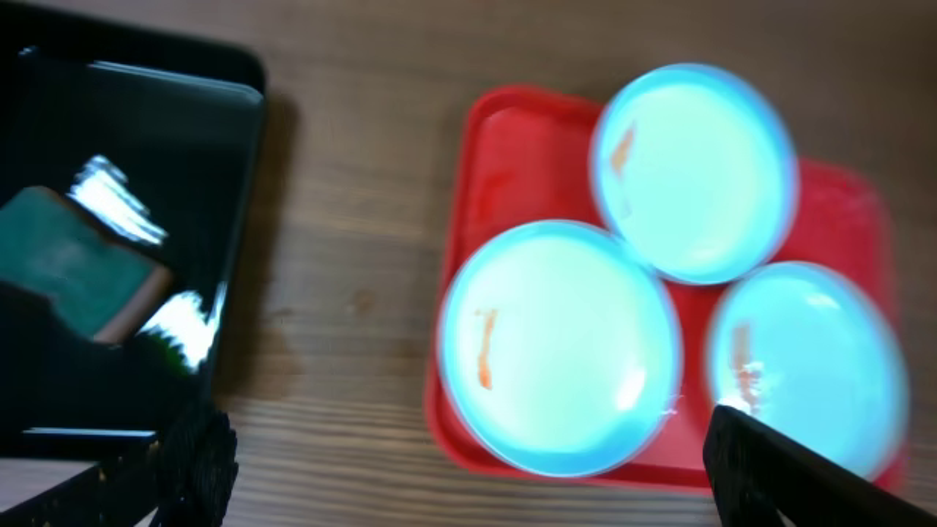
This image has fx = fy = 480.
**Question:** For alignment with the dirty plate located at 561,360, would you move the gripper left or right?
**Answer:** right

**Question:** What distance along the pointing axis separates the jaws from the dirty plate located at 561,360, in cm? Just the number.
**Answer:** 22.3

